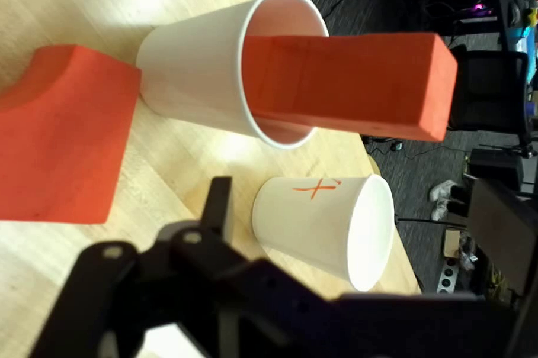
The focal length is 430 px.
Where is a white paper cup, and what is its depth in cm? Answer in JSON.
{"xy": [322, 218], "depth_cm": 30.0}
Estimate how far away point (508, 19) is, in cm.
229.7
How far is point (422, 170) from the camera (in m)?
4.485
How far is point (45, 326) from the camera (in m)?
0.083
